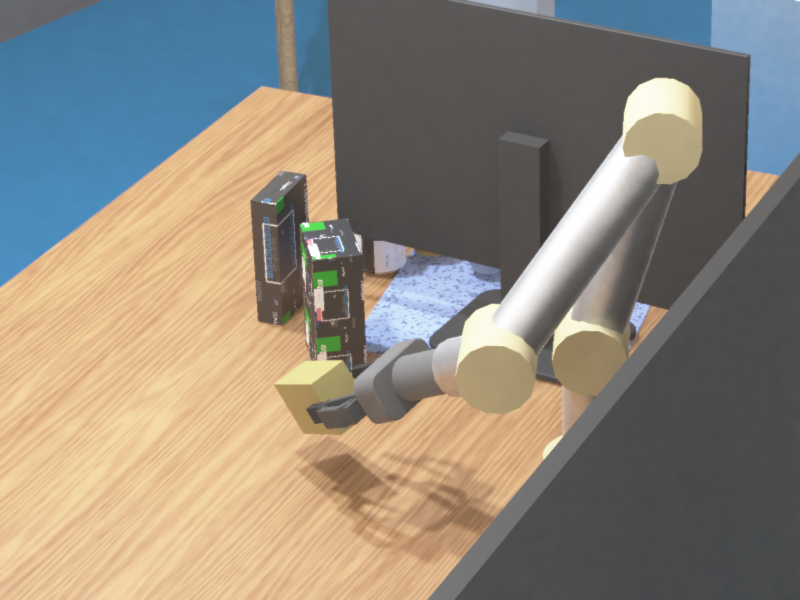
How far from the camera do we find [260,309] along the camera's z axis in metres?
3.393

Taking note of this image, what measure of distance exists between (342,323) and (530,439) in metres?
0.277

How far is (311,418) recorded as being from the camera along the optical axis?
9.850ft

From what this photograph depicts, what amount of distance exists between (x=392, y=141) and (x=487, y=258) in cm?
18.5

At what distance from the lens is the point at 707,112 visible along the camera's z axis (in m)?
3.058

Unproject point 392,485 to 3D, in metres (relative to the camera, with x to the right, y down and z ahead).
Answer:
(-0.009, 0.210, 3.050)

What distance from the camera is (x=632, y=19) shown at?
606.0cm

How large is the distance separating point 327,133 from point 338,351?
0.725 meters

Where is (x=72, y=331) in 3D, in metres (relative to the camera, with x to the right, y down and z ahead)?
(-0.413, 0.040, 3.397)

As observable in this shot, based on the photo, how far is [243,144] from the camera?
3.879 m

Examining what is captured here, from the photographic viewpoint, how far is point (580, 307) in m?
2.927

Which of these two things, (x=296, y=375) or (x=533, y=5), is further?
(x=533, y=5)

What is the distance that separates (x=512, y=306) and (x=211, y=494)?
46.4cm

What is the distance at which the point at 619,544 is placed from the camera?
8.194 ft

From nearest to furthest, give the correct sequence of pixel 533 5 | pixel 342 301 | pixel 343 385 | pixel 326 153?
pixel 343 385
pixel 342 301
pixel 326 153
pixel 533 5

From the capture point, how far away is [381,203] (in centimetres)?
336.4

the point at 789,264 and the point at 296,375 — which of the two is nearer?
the point at 789,264
